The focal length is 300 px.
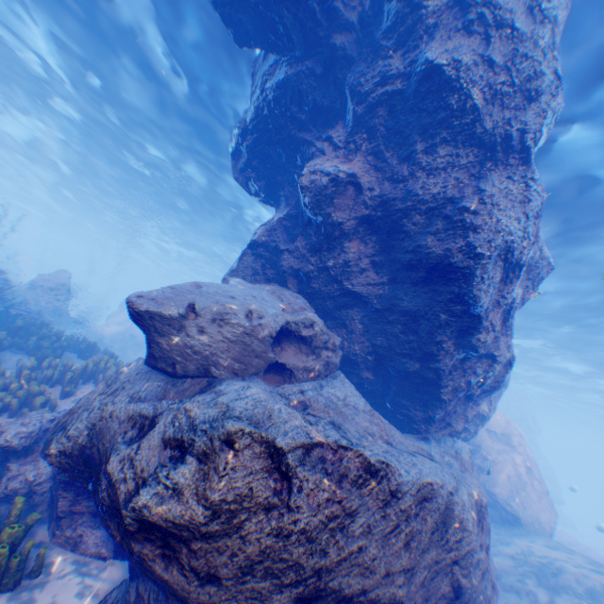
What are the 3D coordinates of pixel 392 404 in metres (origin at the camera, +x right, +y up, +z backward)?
(2.23, -2.53, -7.46)

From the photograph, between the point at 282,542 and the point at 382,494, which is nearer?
the point at 282,542

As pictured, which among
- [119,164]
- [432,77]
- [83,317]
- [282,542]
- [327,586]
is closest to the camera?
[282,542]

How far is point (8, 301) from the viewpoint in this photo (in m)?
12.5

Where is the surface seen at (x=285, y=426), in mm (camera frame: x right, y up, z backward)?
(-189, -1417, -3447)

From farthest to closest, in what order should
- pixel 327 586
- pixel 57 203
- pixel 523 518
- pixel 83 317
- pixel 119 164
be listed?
pixel 57 203 > pixel 83 317 > pixel 119 164 > pixel 523 518 > pixel 327 586

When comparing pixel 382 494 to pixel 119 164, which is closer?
pixel 382 494

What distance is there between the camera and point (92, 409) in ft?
13.1

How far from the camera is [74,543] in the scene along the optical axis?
15.0ft

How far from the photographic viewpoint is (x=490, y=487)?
40.6 ft

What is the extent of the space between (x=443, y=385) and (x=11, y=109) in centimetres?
2826

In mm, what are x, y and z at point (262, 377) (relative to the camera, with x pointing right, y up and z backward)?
(-760, -1475, -5863)

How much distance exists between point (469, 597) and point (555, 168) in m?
11.5

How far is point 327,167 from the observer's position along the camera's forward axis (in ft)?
20.4

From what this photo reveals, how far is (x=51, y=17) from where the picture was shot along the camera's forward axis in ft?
37.0

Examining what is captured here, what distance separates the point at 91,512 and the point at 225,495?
11.3 ft

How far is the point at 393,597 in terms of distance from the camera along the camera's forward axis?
3482 mm

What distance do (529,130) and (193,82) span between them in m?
11.7

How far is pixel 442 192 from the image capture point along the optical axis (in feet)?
18.8

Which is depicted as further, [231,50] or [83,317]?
[83,317]

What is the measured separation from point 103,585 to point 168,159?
1904 cm

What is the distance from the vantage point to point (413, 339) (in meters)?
6.44

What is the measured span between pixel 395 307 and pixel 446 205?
2.21 metres
